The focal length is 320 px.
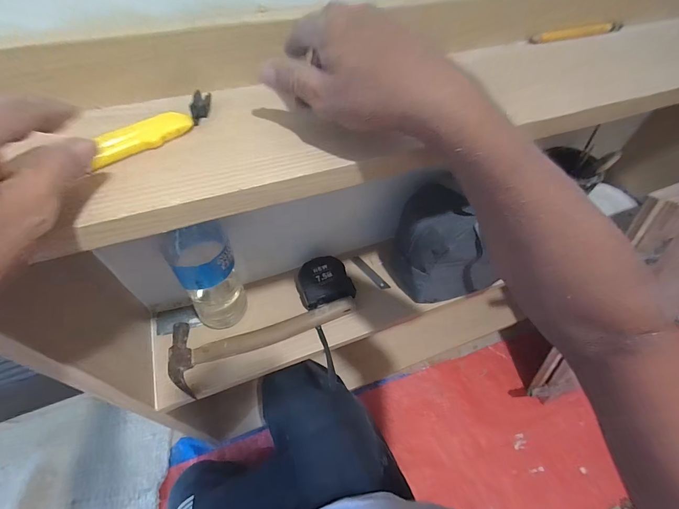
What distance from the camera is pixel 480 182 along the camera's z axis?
7.94 inches

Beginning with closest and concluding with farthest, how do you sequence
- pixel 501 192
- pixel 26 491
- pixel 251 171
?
pixel 501 192 → pixel 251 171 → pixel 26 491

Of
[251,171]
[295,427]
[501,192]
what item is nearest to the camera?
[501,192]

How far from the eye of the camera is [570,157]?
622 mm

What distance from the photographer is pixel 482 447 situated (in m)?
0.819

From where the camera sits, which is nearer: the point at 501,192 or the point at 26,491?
the point at 501,192

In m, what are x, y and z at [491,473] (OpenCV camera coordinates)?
(0.373, 0.536, 0.787)

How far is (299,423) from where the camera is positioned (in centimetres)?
59.2

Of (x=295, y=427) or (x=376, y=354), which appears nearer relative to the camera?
(x=295, y=427)

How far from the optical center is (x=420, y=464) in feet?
2.671

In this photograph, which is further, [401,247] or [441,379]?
[441,379]

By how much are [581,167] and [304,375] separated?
672 mm

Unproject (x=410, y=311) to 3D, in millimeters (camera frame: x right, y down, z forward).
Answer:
(122, 98, 552)

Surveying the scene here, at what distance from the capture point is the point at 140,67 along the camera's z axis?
0.264m

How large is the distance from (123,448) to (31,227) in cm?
91.2

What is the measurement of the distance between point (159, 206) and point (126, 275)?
0.314 meters

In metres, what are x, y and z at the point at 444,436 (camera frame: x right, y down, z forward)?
(0.276, 0.480, 0.843)

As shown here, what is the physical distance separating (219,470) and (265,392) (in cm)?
18.4

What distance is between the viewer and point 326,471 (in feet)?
1.767

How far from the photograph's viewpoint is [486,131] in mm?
182

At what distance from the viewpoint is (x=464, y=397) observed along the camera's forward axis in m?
0.890

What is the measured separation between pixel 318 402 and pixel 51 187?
1.778 feet

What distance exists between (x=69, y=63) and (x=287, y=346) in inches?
16.12
